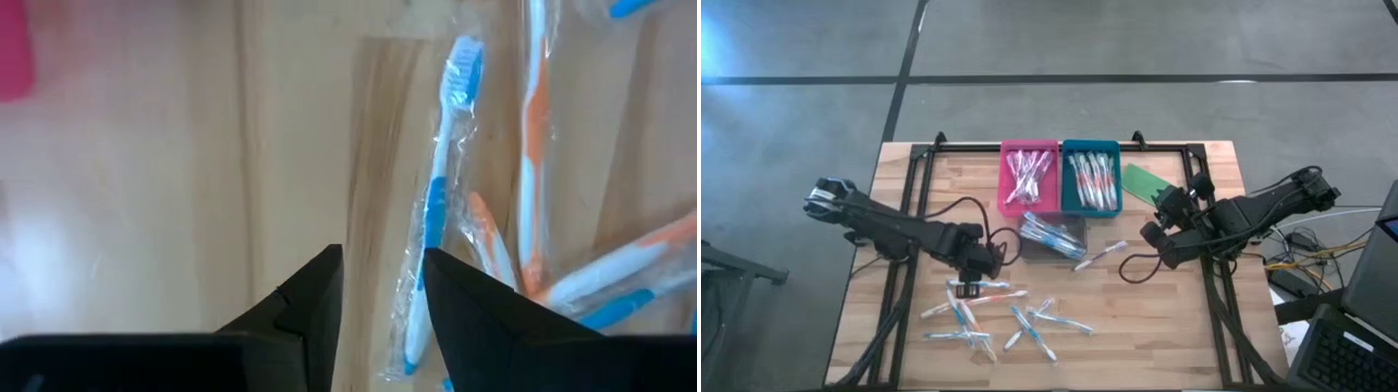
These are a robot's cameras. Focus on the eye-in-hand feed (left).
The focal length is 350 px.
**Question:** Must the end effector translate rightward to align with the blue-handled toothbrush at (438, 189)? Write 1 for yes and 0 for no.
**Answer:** 1

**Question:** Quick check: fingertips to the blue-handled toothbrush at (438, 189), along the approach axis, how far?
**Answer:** 7.2 cm

